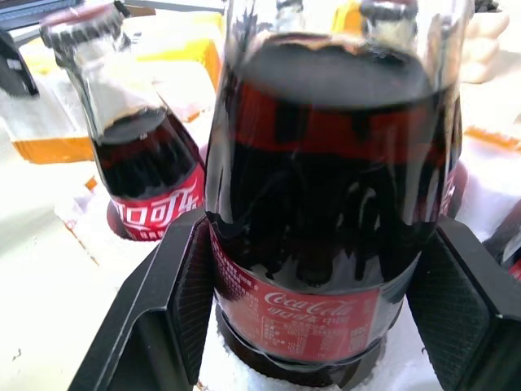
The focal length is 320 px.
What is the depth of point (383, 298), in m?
0.065
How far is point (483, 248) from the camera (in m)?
0.067
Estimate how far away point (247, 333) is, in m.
0.075
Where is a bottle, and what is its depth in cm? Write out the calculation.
Position in the image: (149, 164)
Opposite edges: (89, 134), (161, 100)
Size in pixels = √((161 − 89)² + (134 − 100)²) = 80 px
Actual size ≈ 3.5 cm
Depth = focal length × actual size / size in pixels = 320 × 3.5 / 80 = 14.0 cm
